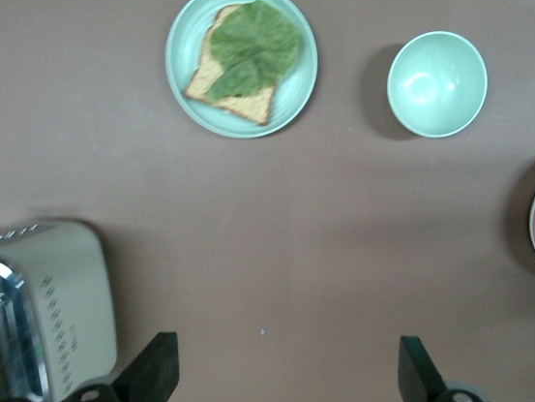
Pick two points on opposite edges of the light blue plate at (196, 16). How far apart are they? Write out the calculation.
Physical size ≈ 20.5 cm
Edges: (165, 60), (317, 60)
Apparent size = 317 - 165 = 152 px
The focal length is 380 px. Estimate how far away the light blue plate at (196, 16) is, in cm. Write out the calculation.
Depth = focal length × physical size / apparent size = 380 × 20.5 / 152 = 51.2 cm
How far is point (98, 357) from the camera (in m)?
0.509
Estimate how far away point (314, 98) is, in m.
0.539
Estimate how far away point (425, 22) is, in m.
0.531
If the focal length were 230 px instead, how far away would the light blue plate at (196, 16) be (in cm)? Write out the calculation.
Depth = focal length × physical size / apparent size = 230 × 20.5 / 152 = 31.0 cm
